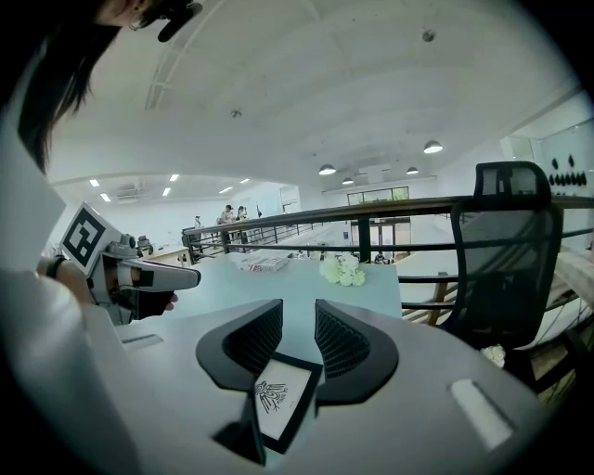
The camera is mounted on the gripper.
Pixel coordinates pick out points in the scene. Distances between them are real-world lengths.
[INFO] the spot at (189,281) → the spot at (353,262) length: 43 cm
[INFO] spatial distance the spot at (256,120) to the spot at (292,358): 351 cm
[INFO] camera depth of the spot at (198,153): 223 cm
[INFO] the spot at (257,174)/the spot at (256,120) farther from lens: the spot at (257,174)
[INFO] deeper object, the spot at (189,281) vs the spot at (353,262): the spot at (353,262)
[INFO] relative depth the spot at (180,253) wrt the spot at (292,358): 158 cm
